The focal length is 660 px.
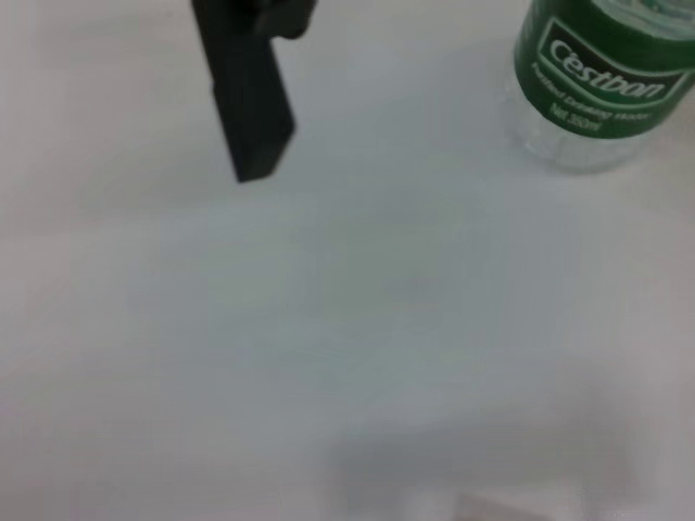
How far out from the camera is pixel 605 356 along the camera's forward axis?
22.3 centimetres

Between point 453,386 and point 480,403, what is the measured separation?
10 mm

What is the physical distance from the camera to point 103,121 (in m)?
0.250

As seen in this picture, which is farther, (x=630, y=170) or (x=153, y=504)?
(x=630, y=170)

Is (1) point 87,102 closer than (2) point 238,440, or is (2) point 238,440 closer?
(2) point 238,440

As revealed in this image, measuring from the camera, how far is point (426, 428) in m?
0.215

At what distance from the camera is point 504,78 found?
0.257m

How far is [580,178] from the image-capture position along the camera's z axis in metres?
0.244

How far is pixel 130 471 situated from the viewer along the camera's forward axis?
0.210 meters

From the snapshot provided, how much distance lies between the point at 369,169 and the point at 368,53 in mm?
50

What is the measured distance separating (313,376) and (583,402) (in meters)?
0.090

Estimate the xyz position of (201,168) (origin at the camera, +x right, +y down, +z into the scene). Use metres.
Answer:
(-0.057, -0.035, 0.244)

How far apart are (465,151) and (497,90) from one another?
0.029 m

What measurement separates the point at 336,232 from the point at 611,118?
0.098m

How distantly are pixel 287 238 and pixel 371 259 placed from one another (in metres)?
0.031

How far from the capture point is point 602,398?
0.219 meters

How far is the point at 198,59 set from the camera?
25.9 cm

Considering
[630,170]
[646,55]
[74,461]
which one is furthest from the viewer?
[630,170]

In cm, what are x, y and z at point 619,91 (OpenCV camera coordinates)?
(7.8, -5.0, 19.5)

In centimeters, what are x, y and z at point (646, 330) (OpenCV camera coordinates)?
(9.9, 2.3, 22.6)

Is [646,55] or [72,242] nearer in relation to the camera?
[646,55]

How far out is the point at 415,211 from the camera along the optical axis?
9.42 inches

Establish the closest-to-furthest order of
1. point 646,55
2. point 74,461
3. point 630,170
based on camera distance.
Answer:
point 646,55 < point 74,461 < point 630,170
